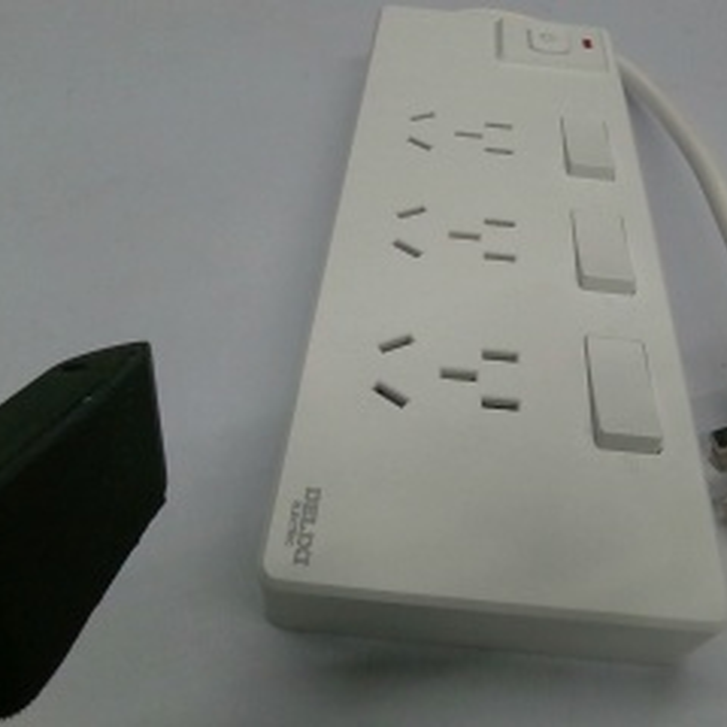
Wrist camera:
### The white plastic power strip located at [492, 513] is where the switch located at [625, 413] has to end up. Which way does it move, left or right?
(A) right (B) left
B

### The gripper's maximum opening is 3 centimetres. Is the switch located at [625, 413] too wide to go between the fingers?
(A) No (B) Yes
A

